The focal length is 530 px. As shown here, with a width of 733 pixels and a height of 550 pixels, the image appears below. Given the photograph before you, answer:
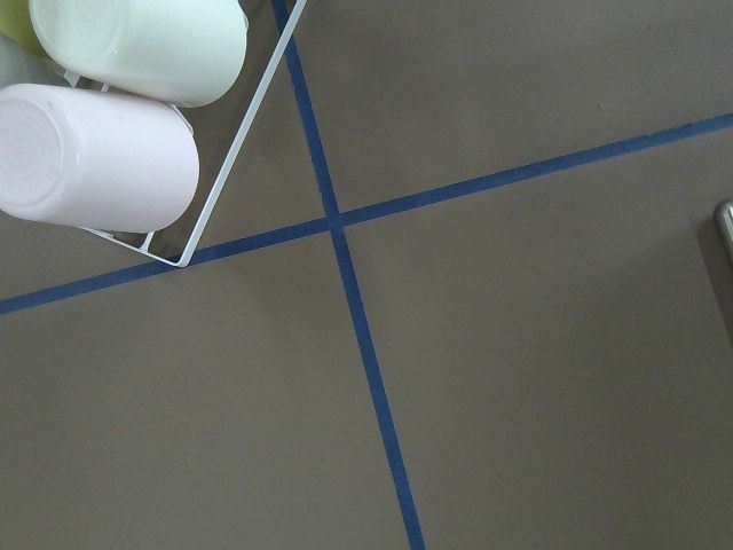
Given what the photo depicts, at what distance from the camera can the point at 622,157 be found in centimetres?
38.3

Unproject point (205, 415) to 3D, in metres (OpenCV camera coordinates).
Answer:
(-0.114, 0.096, 0.375)

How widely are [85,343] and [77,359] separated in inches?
0.50

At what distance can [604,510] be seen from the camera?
36.7cm

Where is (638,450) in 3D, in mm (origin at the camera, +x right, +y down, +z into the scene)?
(189, 120, 369)

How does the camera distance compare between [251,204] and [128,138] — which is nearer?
[128,138]

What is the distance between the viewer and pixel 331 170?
38.6cm

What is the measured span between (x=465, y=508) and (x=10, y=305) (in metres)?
0.353

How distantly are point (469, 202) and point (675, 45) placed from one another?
0.630 feet

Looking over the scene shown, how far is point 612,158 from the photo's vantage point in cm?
38.3

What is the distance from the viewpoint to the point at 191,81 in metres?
0.278

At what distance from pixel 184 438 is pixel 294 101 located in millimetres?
253

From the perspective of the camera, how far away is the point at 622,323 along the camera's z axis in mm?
375

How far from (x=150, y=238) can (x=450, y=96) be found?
9.39 inches

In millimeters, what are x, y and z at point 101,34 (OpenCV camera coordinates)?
(-115, -106, 230)

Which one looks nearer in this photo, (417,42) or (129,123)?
(129,123)

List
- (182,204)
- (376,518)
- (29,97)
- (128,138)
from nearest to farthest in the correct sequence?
(29,97) → (128,138) → (182,204) → (376,518)

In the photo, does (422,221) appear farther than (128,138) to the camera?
Yes

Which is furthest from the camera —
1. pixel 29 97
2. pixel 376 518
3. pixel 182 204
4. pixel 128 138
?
pixel 376 518

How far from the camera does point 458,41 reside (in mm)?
391

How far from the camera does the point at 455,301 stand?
14.88 inches

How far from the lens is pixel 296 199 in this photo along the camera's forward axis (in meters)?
0.384

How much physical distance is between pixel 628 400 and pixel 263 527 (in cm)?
26.8
